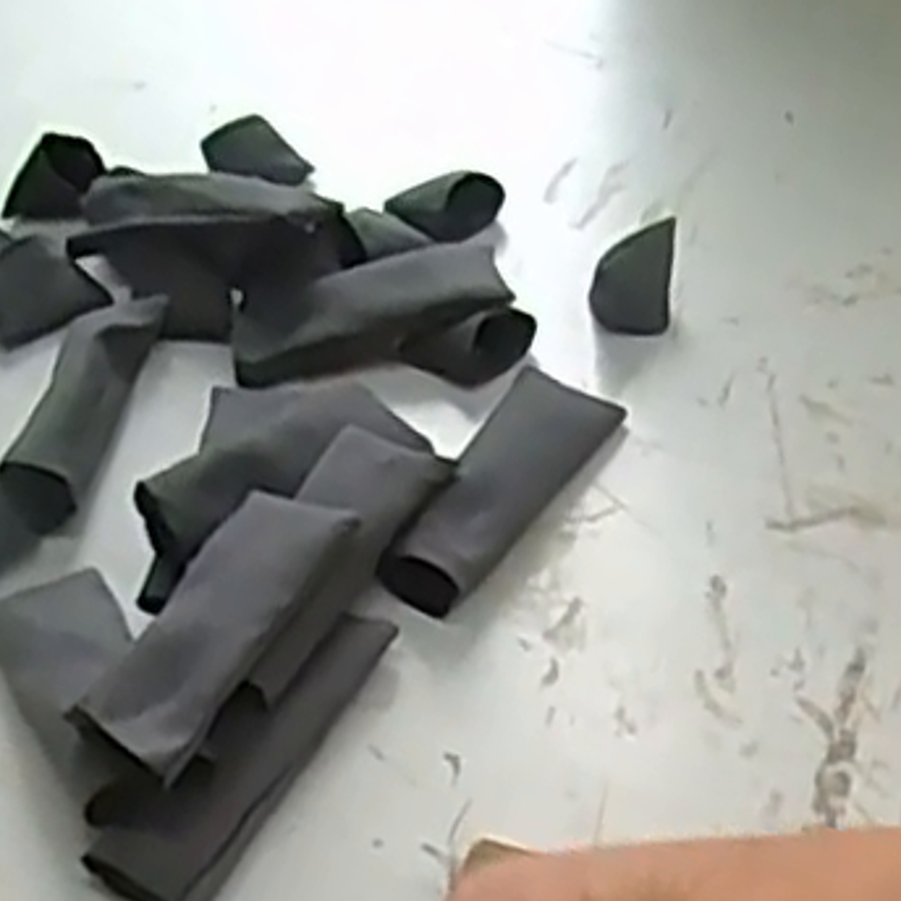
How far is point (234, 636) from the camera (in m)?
0.462
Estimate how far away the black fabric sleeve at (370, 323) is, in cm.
60.4
